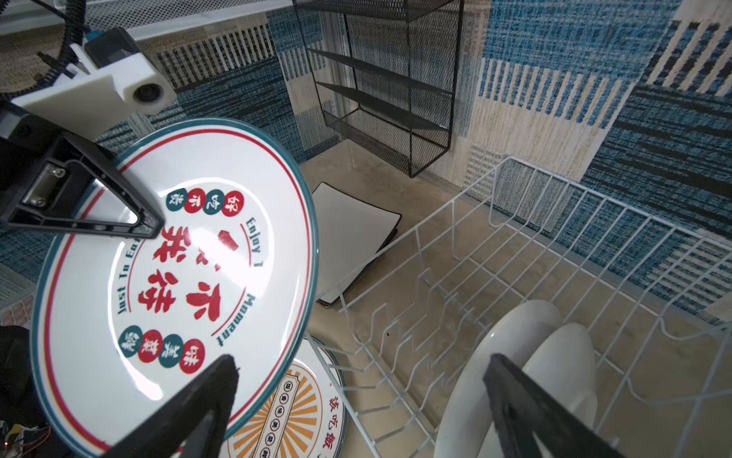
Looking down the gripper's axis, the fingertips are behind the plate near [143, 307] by 7.4 cm.
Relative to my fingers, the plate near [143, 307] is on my left.
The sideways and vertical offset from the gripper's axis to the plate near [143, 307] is 14.9 cm to the left and 3.9 cm down.
